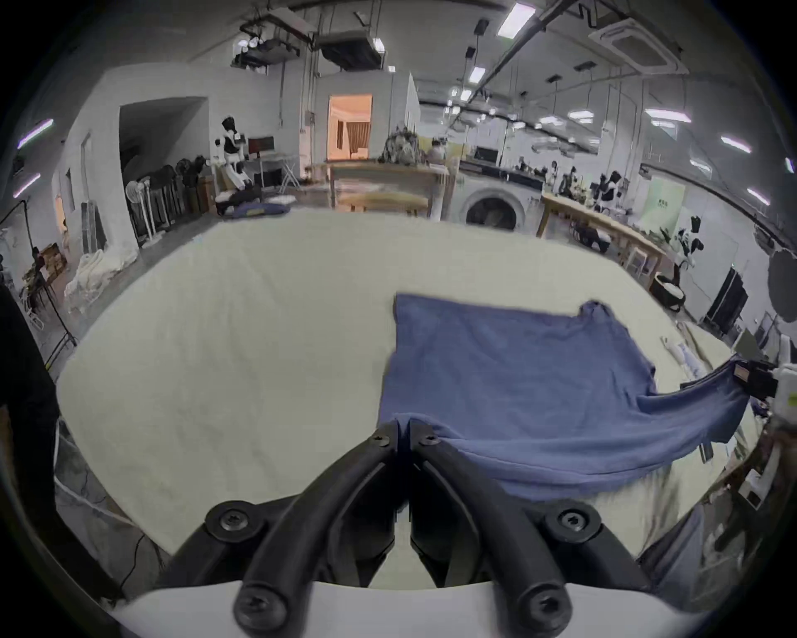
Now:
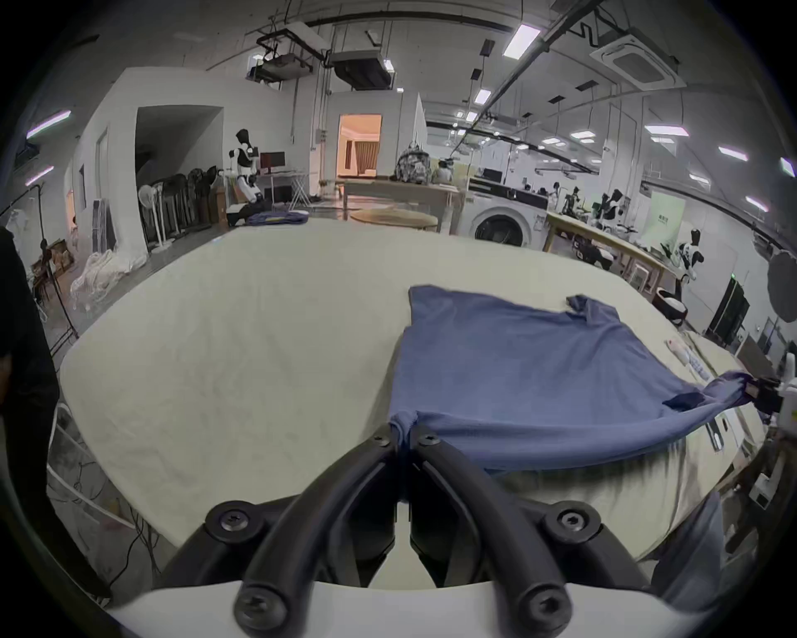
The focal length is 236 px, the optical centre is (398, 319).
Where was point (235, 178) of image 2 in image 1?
[223, 166]
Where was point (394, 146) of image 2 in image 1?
[386, 125]
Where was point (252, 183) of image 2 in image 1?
[240, 170]
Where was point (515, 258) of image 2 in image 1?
[508, 251]
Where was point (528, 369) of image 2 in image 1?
[511, 381]
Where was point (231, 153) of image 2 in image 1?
[217, 142]
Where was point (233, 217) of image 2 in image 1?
[223, 206]
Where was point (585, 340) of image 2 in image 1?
[577, 344]
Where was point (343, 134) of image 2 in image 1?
[333, 115]
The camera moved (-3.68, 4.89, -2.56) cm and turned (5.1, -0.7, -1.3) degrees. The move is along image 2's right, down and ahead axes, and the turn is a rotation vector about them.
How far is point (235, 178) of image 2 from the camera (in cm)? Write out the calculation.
Same point in image 1: (223, 166)
Lens distortion: too large to triangulate
Depth by eye ≈ 256.5 cm
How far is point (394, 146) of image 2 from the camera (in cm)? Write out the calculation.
Same point in image 1: (386, 125)
Lens distortion: too large to triangulate
Depth by eye ≈ 492.0 cm
